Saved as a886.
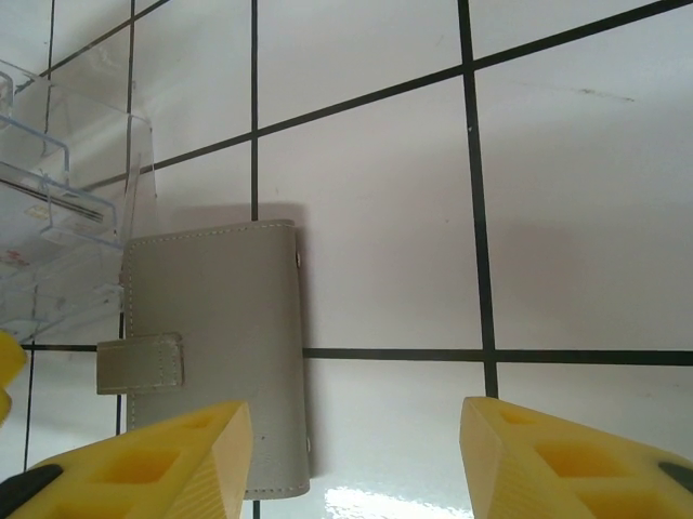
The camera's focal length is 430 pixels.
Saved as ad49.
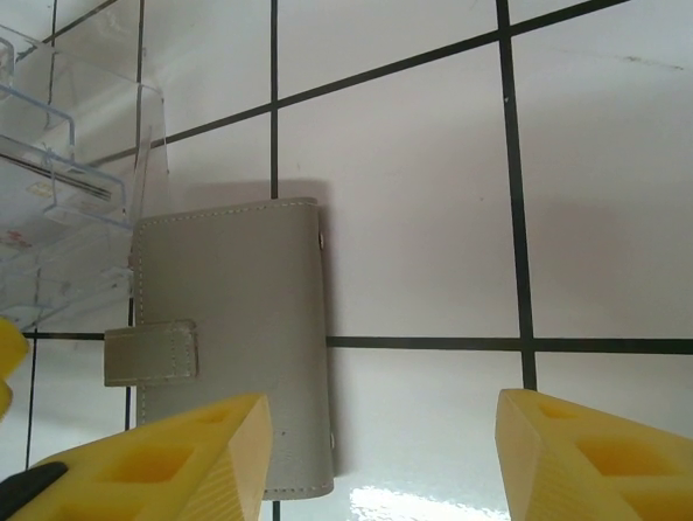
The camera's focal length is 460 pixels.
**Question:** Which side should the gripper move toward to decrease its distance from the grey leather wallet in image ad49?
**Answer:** left

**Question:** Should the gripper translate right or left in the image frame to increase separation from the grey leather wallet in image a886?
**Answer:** right

